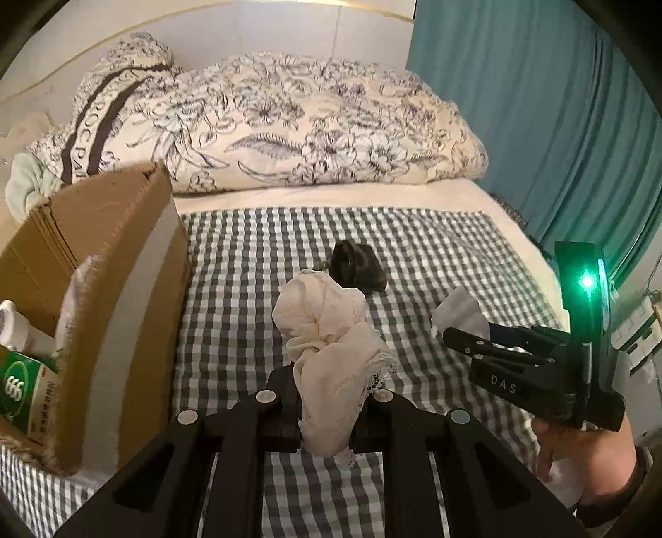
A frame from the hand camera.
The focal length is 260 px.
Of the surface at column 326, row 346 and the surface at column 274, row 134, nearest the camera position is the surface at column 326, row 346.
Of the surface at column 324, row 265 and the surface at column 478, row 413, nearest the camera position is the surface at column 478, row 413.
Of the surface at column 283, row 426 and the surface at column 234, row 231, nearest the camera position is the surface at column 283, row 426.
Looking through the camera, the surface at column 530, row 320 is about 28.3 centimeters away.
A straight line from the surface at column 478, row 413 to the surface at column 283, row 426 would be 24.0 centimeters long.
